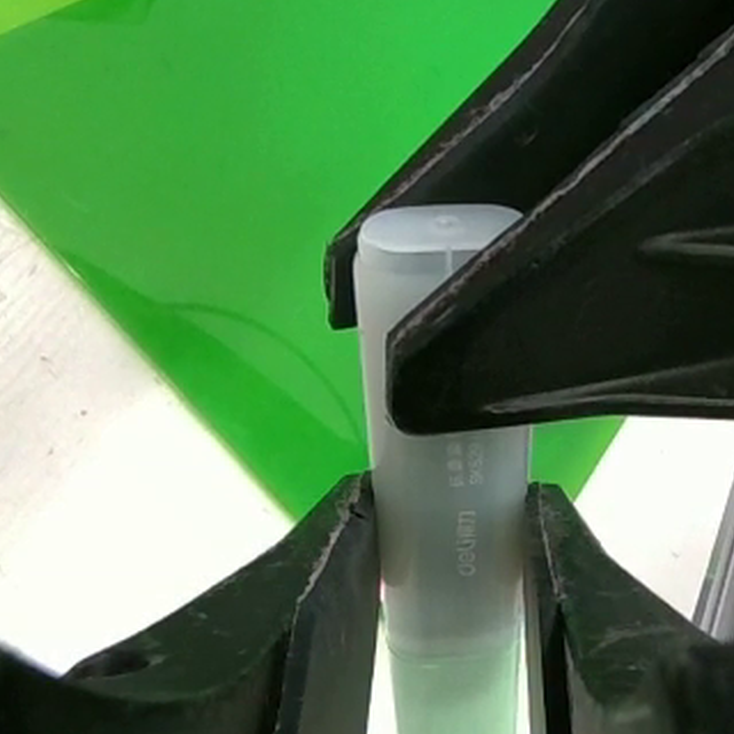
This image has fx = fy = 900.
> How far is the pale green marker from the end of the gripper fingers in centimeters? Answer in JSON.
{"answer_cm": 1.3}
